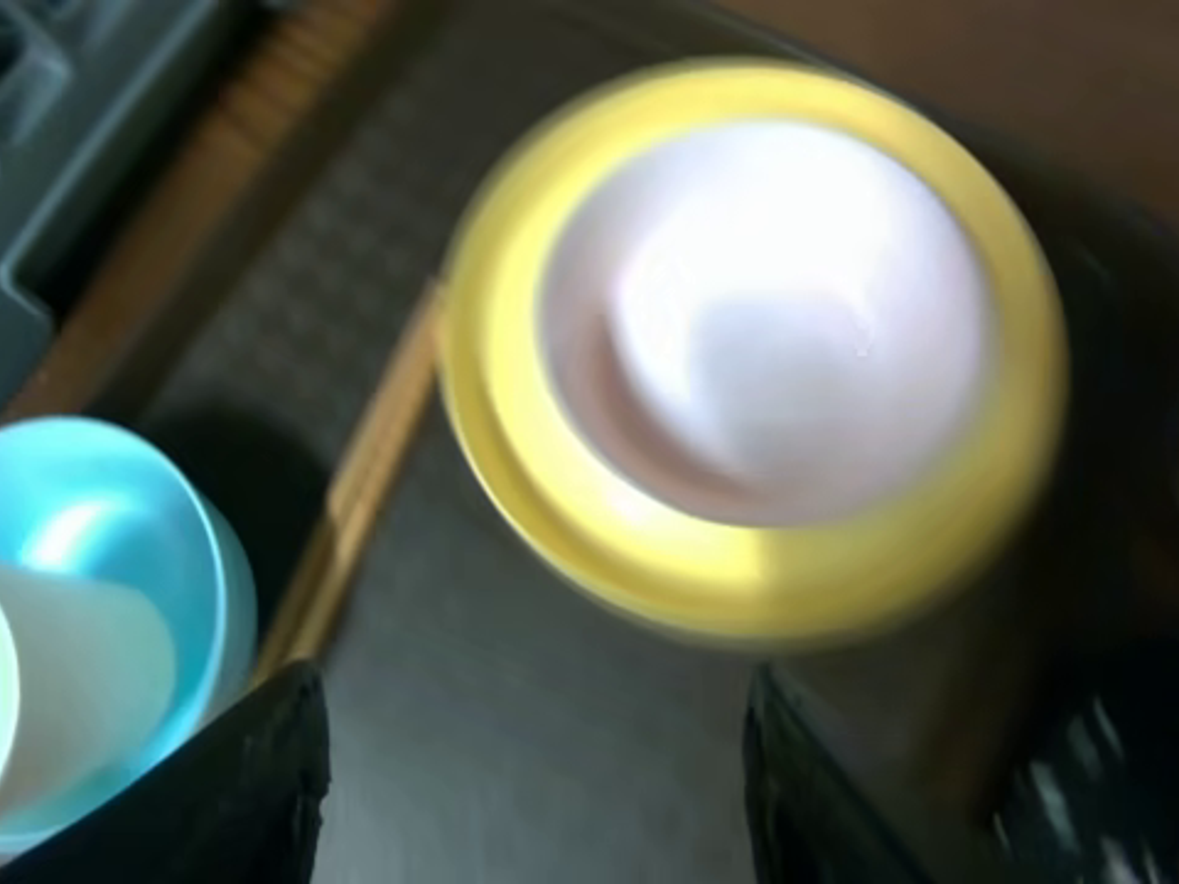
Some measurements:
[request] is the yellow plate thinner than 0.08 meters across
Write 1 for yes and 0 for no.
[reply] 0
